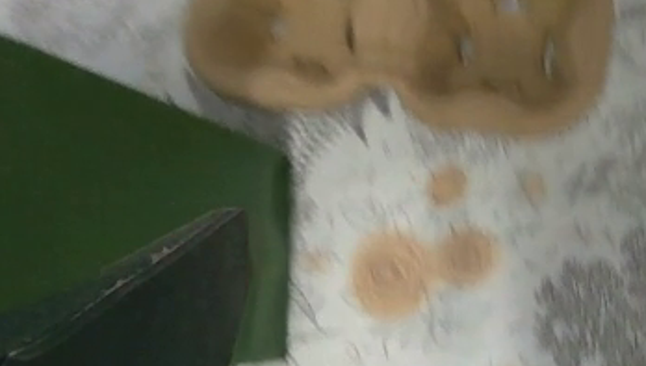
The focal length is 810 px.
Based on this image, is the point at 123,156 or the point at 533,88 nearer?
the point at 123,156

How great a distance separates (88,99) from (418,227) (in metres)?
0.205

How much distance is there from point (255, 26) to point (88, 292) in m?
0.353

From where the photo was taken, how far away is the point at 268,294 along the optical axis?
1.394 ft

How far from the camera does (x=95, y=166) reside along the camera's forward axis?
0.283 metres

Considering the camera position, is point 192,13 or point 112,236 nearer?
point 112,236

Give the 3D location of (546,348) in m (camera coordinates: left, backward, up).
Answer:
(-0.112, -0.396, -0.083)

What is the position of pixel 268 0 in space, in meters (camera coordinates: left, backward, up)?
(0.029, -0.455, 0.102)

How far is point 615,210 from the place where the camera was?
0.392 meters

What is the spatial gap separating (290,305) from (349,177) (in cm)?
7.5

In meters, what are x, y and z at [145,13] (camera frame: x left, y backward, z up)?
(0.103, -0.502, 0.102)

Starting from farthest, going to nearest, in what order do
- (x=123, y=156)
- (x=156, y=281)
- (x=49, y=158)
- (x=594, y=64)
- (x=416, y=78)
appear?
(x=416, y=78), (x=594, y=64), (x=123, y=156), (x=49, y=158), (x=156, y=281)

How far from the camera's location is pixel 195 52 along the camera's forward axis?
1.407 feet

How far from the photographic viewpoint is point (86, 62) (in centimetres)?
51.0

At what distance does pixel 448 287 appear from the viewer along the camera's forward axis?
1.369 feet

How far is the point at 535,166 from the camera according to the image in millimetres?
410

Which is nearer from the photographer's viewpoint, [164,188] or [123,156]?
[123,156]

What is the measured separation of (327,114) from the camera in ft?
1.487

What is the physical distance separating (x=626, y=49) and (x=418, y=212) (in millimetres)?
141

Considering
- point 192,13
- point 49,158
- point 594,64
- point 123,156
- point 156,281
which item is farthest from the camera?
point 192,13

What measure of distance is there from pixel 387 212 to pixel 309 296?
0.061 meters

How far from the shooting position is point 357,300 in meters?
0.433

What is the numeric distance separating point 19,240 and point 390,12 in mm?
208
